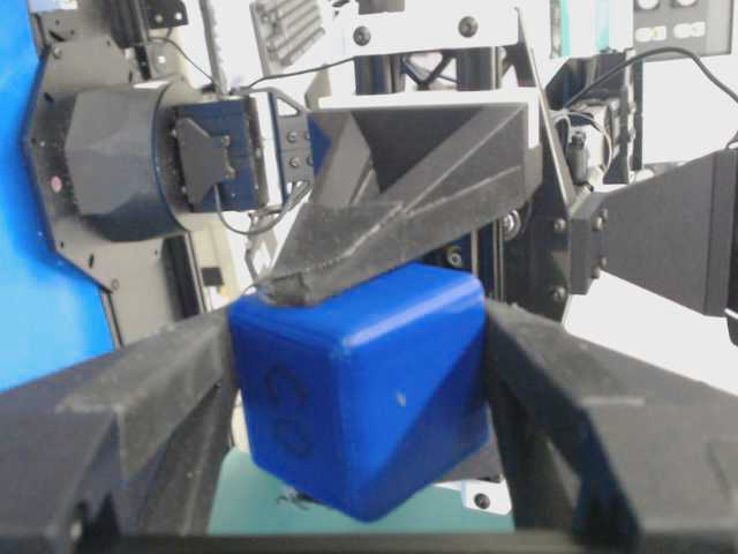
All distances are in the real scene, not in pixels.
Query: dist the point at column 514, row 407 to the point at column 299, row 331?
Result: 4.0 cm.
Query: What is the distance between the point at column 45, row 162 and the point at column 195, row 436, measured point to point?
Result: 46.0 cm.
Query: Work out how far the point at column 524, row 362 is from the camera's viewpoint.
Result: 11.9 cm.
Query: From the camera, how far is the point at column 195, row 436?
Result: 12.8 cm.
Query: how far away is the point at column 257, row 349 from the camera in this shot
Result: 13.3 cm.
Query: depth check: the point at column 68, row 278 beyond the point at column 299, row 331?
Result: Yes.
Query: The point at column 45, row 162 and the point at column 514, row 407: which one is nearer to the camera?
Result: The point at column 514, row 407.
Query: How far are the point at column 68, row 278 and the point at column 257, row 349 from each other?
Result: 48.5 cm.
